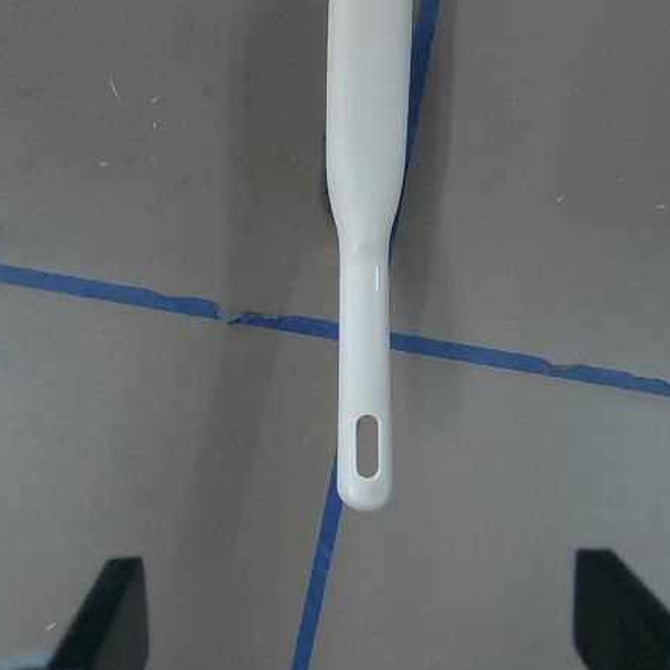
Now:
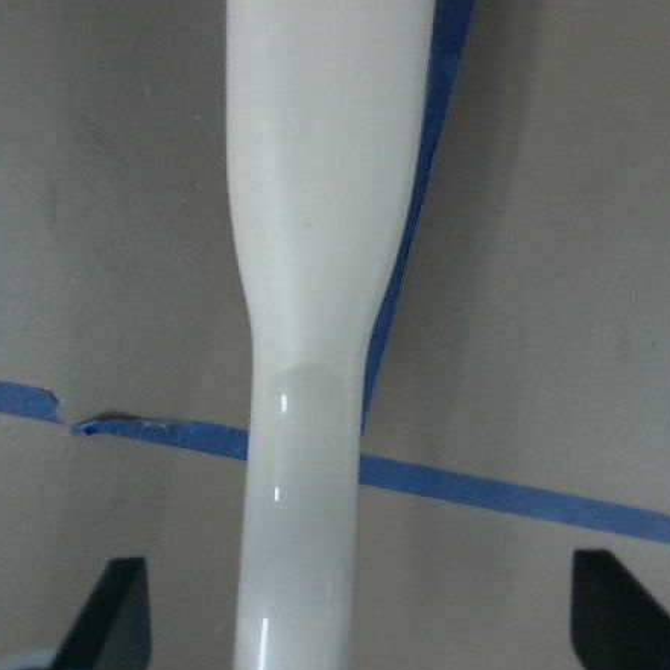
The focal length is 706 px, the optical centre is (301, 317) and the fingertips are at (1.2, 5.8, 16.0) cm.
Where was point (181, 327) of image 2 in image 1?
[284, 265]
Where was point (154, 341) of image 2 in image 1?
[271, 269]
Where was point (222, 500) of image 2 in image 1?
[305, 362]
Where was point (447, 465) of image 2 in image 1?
[424, 334]
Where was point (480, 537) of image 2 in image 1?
[444, 376]
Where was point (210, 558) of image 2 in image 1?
[298, 399]
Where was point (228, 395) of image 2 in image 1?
[308, 300]
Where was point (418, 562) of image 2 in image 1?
[412, 395]
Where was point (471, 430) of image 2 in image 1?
[436, 313]
